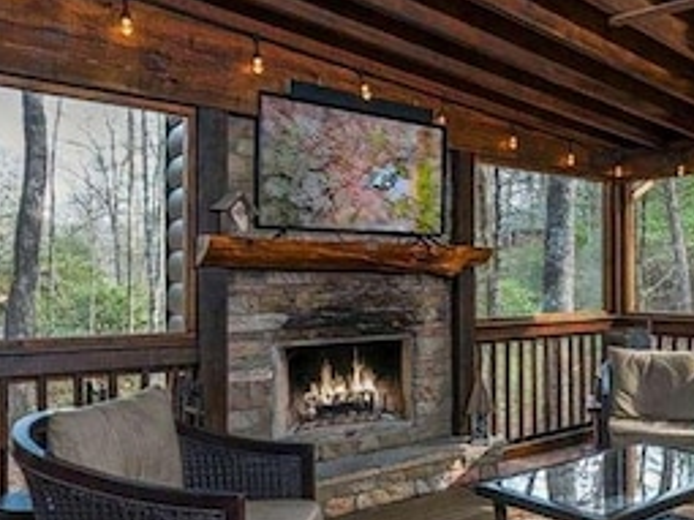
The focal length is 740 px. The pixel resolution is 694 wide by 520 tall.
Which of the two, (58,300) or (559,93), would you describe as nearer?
(58,300)

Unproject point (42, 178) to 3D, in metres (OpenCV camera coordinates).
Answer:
(-1.48, -0.41, 4.22)

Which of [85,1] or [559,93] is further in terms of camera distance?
[559,93]

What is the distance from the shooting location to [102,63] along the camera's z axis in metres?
4.06

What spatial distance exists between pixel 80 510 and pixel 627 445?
264 cm

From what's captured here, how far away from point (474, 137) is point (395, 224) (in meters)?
1.01

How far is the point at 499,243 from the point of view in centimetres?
613

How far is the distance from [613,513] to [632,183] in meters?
4.35

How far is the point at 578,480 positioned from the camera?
9.79 ft

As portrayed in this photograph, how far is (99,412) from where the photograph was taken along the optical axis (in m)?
2.92

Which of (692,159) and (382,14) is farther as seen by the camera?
(692,159)

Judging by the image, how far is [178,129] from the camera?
444cm

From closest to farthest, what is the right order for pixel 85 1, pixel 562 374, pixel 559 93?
pixel 85 1 → pixel 559 93 → pixel 562 374

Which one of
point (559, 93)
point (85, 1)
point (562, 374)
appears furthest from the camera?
point (562, 374)

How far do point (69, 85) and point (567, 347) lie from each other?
4.06m

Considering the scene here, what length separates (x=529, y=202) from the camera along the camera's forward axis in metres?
6.48

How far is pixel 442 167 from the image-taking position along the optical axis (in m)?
5.13

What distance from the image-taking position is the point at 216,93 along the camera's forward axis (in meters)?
4.39

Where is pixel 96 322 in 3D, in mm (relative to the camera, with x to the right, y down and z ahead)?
(-1229, 330, 4216)

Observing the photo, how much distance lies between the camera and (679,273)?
29.5 feet

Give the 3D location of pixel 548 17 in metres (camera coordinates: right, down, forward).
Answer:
(1.02, -1.21, 3.56)

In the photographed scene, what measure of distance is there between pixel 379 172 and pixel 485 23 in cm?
130

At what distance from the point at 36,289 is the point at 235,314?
3.18 feet
